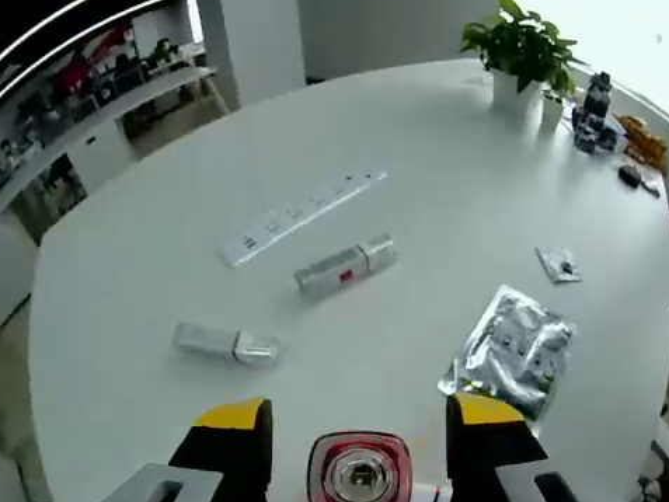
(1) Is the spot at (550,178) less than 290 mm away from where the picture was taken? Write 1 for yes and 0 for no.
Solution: 0
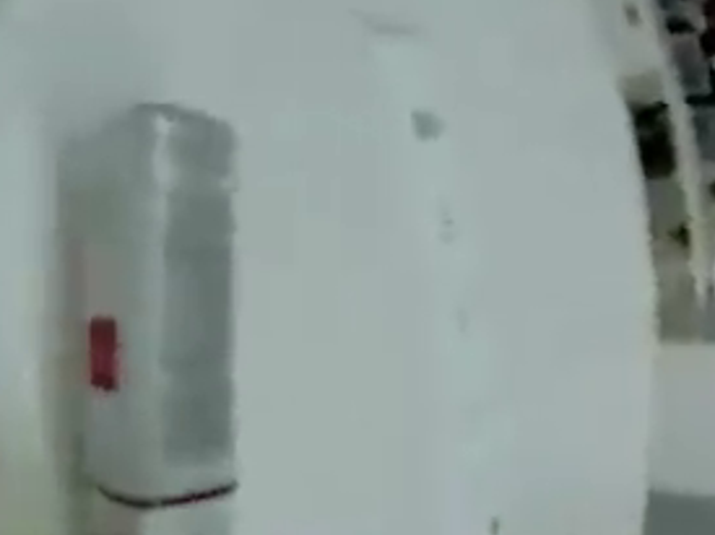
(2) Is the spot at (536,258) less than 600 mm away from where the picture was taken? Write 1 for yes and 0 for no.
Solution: 1
